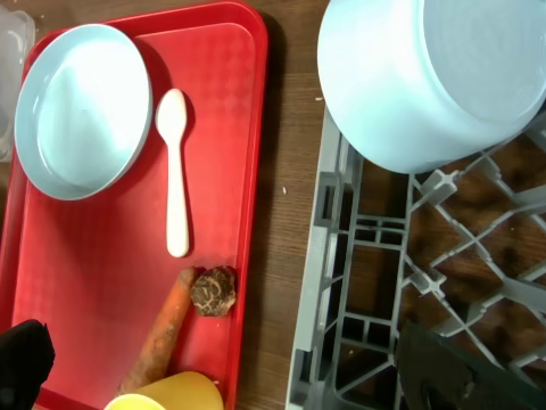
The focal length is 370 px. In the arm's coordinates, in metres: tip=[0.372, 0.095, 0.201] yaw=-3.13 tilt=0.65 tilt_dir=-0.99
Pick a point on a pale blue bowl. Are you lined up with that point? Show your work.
Pale blue bowl: pixel (84, 100)
Spot straight below the gripper: (300, 291)
Offset right in the image ≈ -0.248 m
Offset up in the image ≈ 0.178 m
Image right, in the arm's axes = (cos(yaw), sin(yaw)) = (cos(-3.13), sin(-3.13)) = (-1.000, -0.012)
Image up, in the arm's axes = (-sin(yaw), cos(yaw)) = (0.012, -1.000)
Move = offset right × image right + offset up × image up = -0.248 × (-1.000, -0.012) + 0.178 × (0.012, -1.000) = (0.250, -0.175) m
New position = tip + move = (0.372, 0.095) + (0.250, -0.175) = (0.622, -0.080) m
Distance to move = √(0.250² + (-0.175)²) = 0.305 m
Lined up (within 0.02 m)? 0.305 ≥ 0.02, so no
